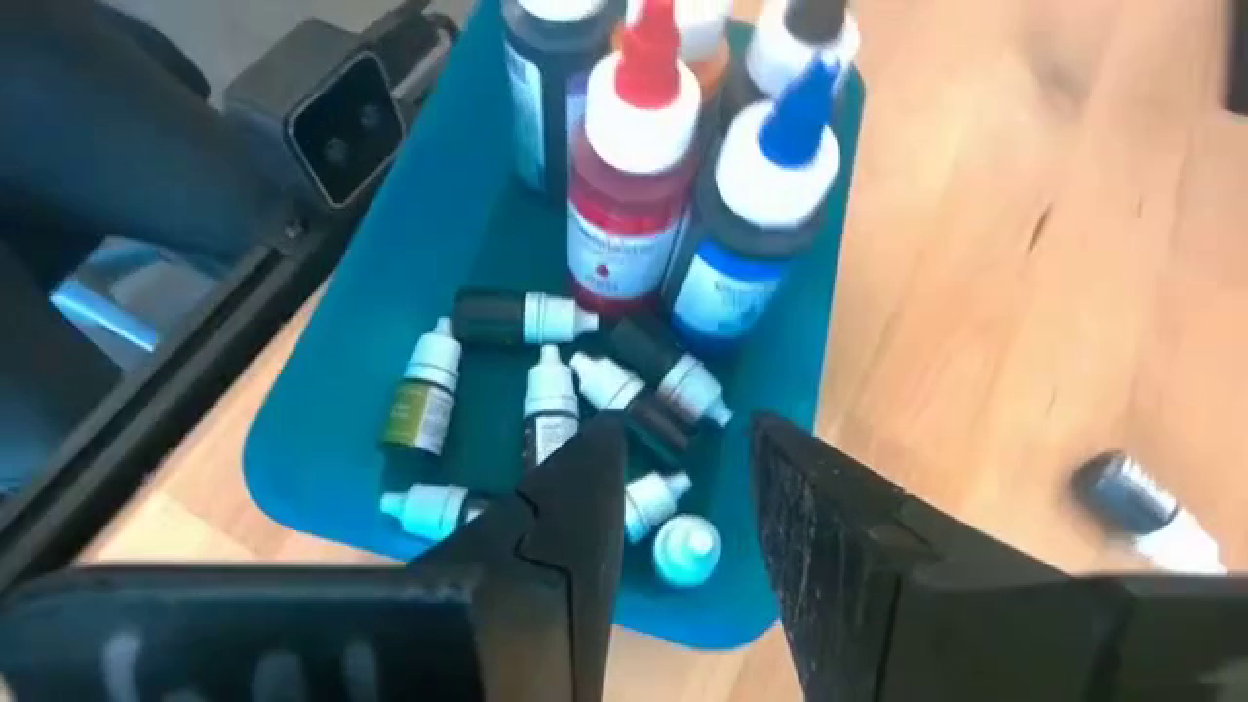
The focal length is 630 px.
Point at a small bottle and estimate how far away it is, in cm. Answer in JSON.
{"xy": [418, 422], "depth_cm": 19.3}
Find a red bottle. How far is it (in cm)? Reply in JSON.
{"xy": [634, 158], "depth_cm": 15.8}
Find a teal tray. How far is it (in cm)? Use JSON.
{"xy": [457, 223], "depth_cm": 21.5}
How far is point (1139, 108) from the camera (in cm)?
31.0
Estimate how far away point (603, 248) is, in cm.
18.6
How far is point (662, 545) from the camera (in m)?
0.182
